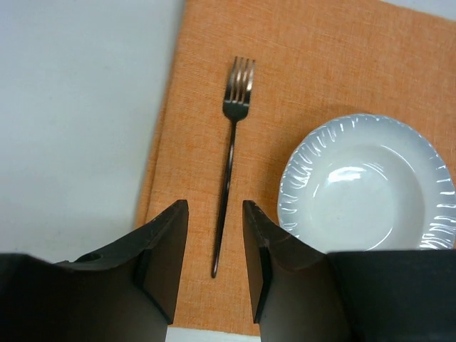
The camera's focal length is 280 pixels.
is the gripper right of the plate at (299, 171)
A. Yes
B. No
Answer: B. No
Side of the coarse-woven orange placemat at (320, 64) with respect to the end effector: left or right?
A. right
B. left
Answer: A. right
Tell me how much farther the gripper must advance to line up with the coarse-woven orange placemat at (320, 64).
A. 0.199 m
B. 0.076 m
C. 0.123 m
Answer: A. 0.199 m
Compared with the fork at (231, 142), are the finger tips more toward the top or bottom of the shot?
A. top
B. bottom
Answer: B. bottom
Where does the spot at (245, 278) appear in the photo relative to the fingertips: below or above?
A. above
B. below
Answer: B. below
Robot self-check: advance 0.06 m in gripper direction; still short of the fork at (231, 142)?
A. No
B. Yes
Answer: B. Yes
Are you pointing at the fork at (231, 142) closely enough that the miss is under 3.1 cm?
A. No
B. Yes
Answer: A. No
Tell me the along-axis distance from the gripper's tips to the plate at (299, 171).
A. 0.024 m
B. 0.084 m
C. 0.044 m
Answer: B. 0.084 m
